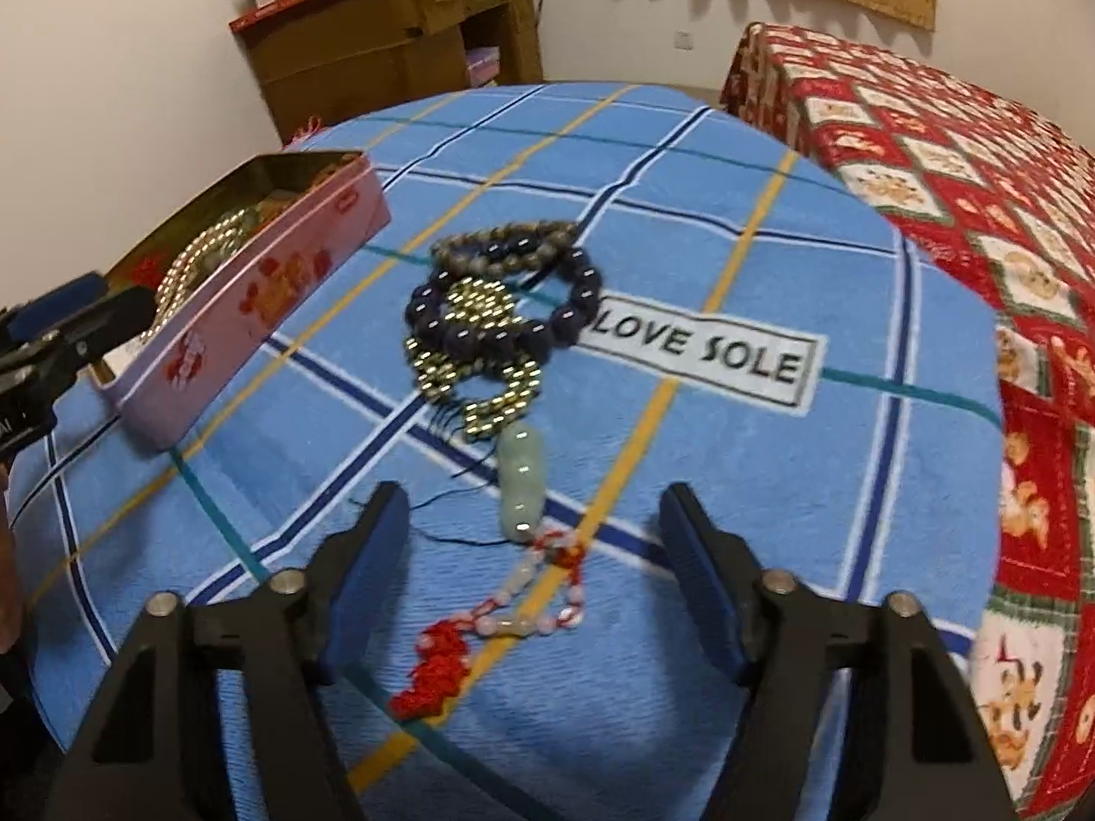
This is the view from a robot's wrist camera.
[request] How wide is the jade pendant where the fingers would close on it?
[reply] 14 millimetres
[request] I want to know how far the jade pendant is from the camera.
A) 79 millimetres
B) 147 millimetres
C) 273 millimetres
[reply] B
